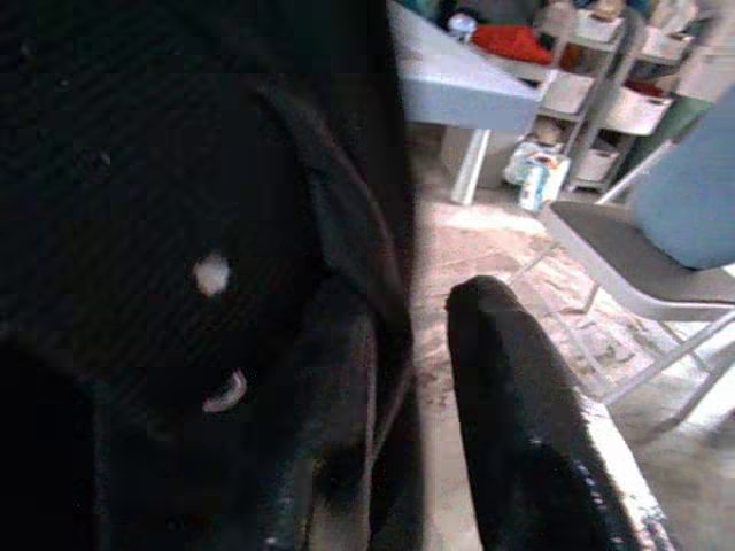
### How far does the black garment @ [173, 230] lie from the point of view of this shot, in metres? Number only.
0.071

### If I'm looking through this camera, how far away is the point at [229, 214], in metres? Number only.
0.078

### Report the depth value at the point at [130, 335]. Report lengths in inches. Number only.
2.7

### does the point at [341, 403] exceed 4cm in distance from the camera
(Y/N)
Y

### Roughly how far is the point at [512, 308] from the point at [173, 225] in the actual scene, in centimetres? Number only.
5.7

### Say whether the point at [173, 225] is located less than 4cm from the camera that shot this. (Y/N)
N

